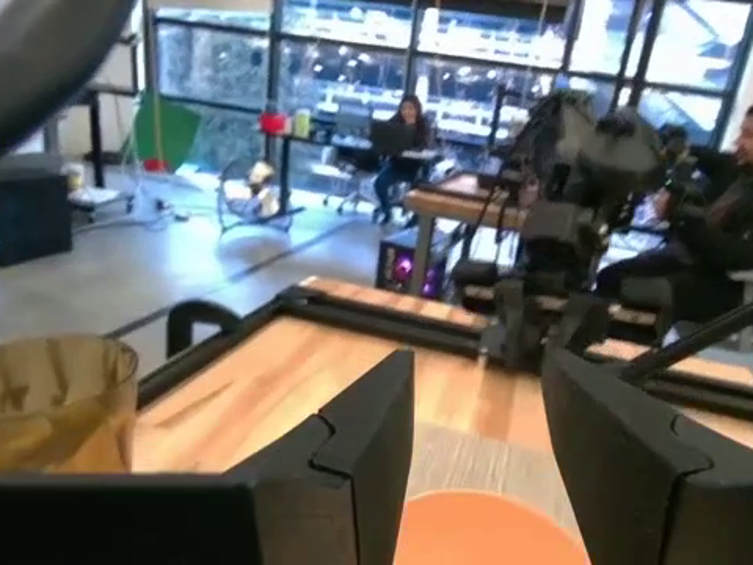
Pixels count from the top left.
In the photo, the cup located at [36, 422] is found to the left of the gripper.
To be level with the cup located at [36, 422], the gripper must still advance 111 mm.
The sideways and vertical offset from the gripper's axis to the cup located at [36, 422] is 206 mm to the left and 91 mm down.
